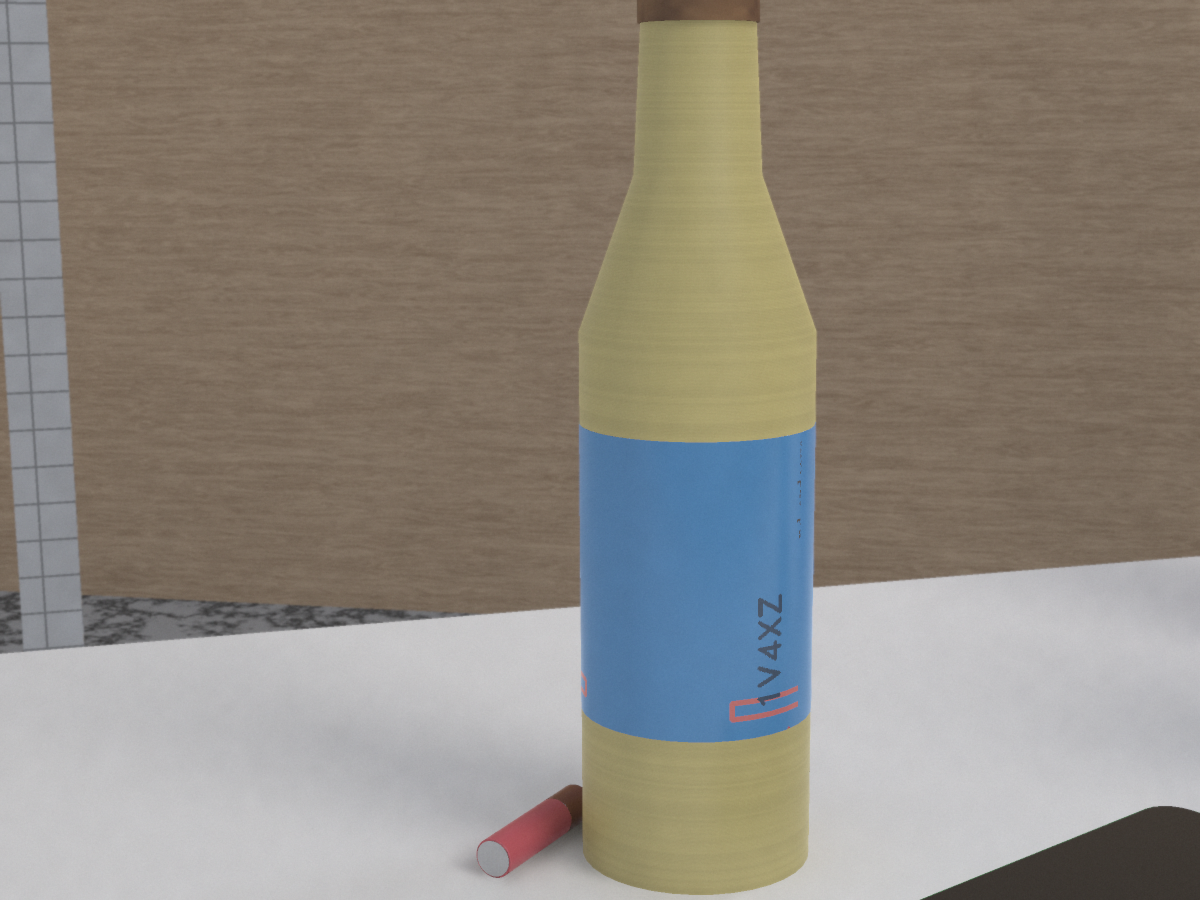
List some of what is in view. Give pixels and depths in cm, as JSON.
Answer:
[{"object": "bottle", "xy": [697, 488], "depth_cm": 43.9}]

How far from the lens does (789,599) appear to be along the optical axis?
454 mm

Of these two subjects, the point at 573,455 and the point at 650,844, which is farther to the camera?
the point at 573,455

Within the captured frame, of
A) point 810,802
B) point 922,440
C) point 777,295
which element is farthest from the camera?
point 922,440

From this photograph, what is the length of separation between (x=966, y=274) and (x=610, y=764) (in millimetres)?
2947

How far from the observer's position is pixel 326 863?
0.48 m

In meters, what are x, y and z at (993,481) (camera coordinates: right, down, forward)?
(0.722, 0.058, 3.366)

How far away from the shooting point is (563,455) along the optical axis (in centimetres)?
351.4

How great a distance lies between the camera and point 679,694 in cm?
44.9

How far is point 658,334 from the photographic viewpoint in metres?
0.44

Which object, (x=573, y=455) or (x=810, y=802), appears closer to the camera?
(x=810, y=802)

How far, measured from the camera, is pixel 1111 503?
333.2 centimetres

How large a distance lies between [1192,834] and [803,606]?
11.9 centimetres

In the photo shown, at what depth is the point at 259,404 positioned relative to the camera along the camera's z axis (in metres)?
3.62

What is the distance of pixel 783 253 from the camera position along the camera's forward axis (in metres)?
0.45

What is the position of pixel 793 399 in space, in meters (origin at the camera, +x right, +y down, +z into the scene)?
(0.047, -0.012, 0.446)

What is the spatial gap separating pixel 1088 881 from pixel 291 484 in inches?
128.75

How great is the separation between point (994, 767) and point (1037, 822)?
0.04m
